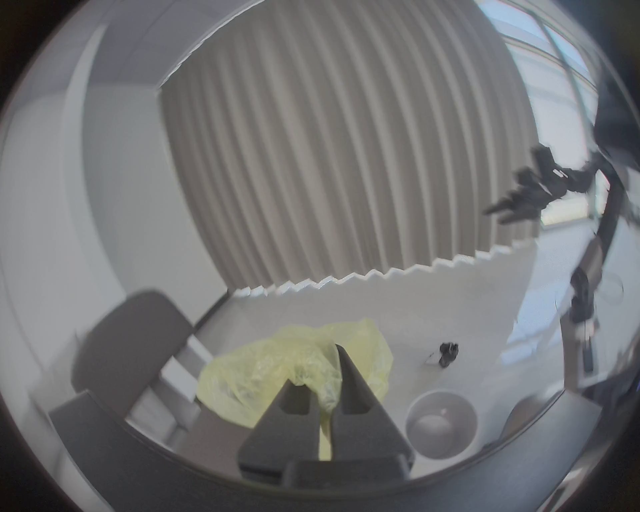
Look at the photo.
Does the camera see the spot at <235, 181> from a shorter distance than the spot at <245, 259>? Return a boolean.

True

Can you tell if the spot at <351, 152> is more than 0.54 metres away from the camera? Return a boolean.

True

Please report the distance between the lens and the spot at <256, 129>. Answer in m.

1.14 metres.

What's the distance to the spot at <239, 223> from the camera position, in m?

1.57 metres.

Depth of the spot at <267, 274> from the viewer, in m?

1.78 metres.

